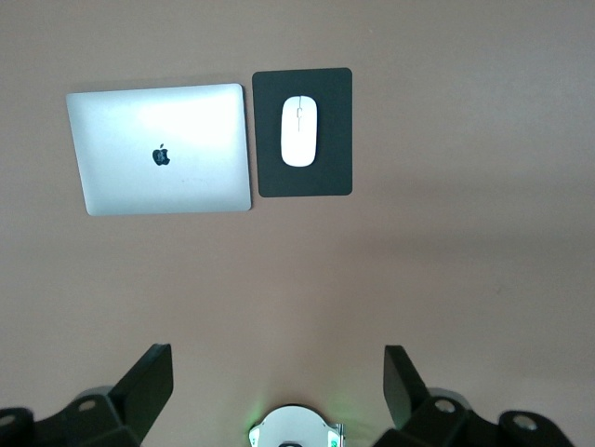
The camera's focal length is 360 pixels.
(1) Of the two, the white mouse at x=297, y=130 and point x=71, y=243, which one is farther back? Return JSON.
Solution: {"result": "point x=71, y=243"}
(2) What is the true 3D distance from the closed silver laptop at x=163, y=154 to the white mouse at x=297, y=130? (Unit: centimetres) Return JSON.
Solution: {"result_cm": 23.8}
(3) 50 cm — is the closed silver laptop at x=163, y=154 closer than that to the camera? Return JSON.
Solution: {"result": false}
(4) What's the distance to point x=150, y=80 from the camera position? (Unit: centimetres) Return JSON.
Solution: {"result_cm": 59.8}
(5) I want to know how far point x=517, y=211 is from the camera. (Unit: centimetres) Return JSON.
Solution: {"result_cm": 62.5}
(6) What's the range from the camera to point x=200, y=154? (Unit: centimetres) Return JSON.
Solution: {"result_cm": 61.8}
